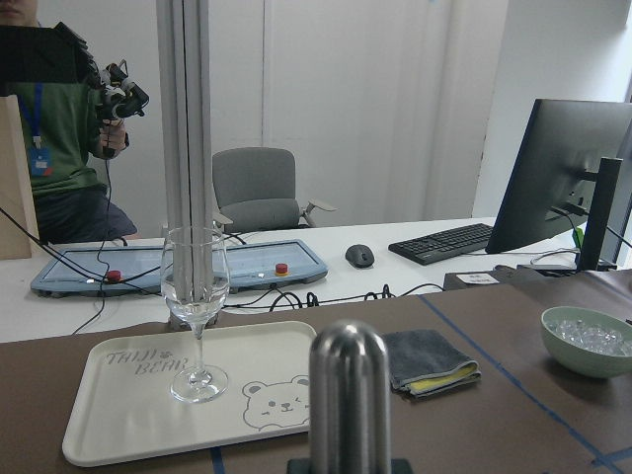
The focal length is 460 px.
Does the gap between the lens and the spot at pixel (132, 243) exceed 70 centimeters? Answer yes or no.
Yes
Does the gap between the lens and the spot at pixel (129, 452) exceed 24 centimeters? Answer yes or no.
Yes
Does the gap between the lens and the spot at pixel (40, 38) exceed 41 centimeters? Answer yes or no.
Yes
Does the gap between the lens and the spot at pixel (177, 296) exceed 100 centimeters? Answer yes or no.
No
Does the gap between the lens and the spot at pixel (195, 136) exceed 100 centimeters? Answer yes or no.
No
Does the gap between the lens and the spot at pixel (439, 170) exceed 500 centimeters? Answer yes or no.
No
